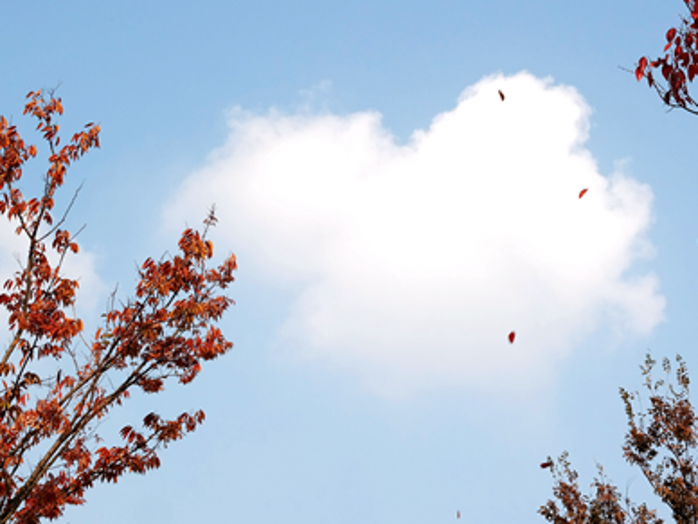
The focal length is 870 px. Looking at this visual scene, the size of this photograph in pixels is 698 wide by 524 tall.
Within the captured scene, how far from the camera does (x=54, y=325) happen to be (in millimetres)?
11768

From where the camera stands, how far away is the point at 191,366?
12837 mm

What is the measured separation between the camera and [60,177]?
12.4m

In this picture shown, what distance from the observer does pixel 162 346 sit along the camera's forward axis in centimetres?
1249

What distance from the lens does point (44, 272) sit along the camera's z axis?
12.2 meters

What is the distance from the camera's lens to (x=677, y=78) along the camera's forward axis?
708 centimetres

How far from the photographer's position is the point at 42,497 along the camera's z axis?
36.2ft
